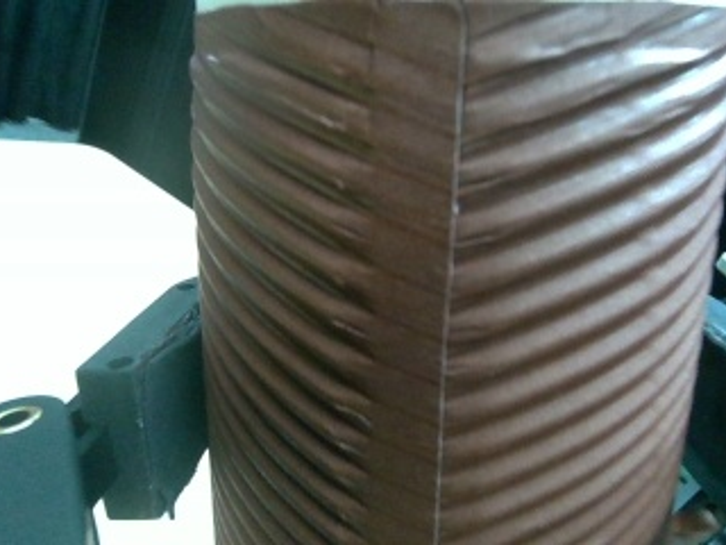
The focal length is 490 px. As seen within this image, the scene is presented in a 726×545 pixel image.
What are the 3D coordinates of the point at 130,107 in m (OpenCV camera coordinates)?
(-0.697, -0.494, 1.495)

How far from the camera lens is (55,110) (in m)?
2.02

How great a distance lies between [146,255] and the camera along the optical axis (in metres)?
0.42

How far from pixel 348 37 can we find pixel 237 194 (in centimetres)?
2.1

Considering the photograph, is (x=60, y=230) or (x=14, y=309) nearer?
(x=14, y=309)

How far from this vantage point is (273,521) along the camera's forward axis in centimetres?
6.1

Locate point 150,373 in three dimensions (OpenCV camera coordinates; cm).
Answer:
(-3.0, 1.4, 7.0)

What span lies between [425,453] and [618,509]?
0.03m

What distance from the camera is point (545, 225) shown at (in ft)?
0.15

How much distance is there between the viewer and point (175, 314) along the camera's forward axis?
0.08 m

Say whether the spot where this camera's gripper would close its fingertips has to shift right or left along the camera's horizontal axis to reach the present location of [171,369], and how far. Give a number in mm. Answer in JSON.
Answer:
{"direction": "left", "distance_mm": 42}

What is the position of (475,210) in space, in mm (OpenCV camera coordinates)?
(10, -6, 45)

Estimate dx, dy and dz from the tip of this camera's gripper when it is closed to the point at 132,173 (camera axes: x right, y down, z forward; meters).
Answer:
(-0.267, -0.117, 0.438)

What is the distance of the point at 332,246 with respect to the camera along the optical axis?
49mm

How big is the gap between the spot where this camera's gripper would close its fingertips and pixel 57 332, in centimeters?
27.9

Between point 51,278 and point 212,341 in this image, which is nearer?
point 212,341

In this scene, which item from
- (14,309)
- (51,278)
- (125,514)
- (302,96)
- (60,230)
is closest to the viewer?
(302,96)

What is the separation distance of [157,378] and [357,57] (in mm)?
53

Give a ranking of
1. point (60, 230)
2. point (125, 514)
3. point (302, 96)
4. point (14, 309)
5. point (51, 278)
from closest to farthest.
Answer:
point (302, 96)
point (125, 514)
point (14, 309)
point (51, 278)
point (60, 230)

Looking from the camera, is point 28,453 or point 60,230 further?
point 60,230

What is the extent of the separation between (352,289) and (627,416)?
0.04 m

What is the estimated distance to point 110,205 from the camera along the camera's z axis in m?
0.47

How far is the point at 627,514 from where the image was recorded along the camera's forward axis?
6.2cm

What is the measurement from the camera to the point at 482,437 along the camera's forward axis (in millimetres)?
52

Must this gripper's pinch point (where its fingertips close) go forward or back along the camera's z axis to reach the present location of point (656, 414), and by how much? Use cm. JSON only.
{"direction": "back", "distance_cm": 5.3}

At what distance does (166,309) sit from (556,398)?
63 mm
